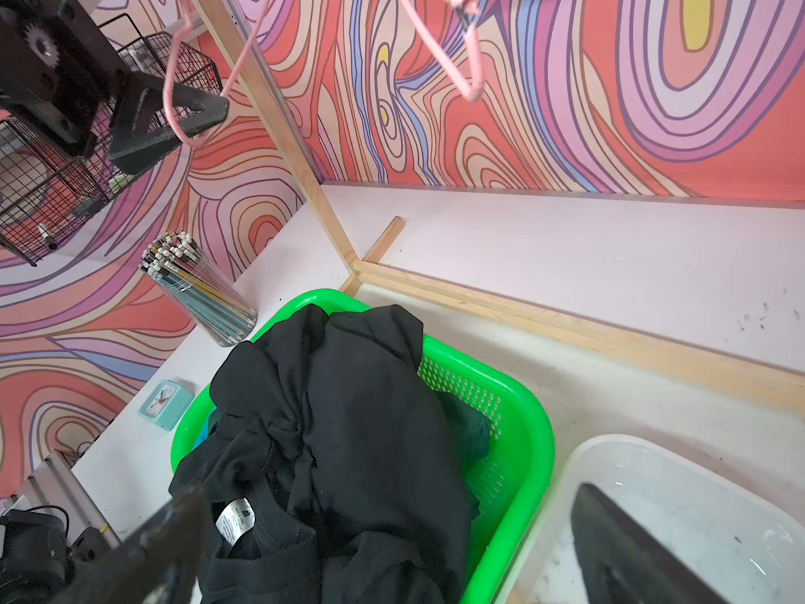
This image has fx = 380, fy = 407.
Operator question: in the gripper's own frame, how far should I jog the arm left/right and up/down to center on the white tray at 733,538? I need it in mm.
You'd move 271 millimetres to the right and 210 millimetres down.

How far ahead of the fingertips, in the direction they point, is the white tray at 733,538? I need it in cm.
Looks like 12.6 centimetres.

